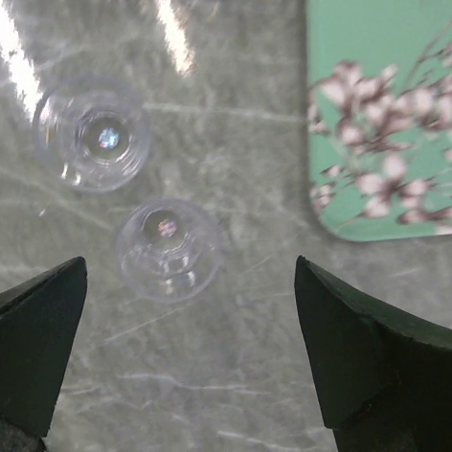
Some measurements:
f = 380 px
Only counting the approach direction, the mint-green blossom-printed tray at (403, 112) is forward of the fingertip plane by 17.3 cm.
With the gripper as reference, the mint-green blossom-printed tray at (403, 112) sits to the right.
